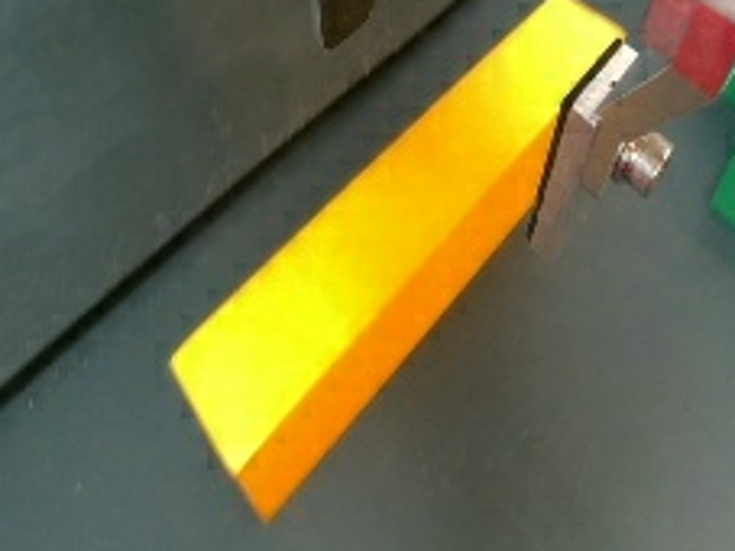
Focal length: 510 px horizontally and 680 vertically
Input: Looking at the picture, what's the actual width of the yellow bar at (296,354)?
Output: 5.3 cm
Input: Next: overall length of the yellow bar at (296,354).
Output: Roughly 19.6 cm.
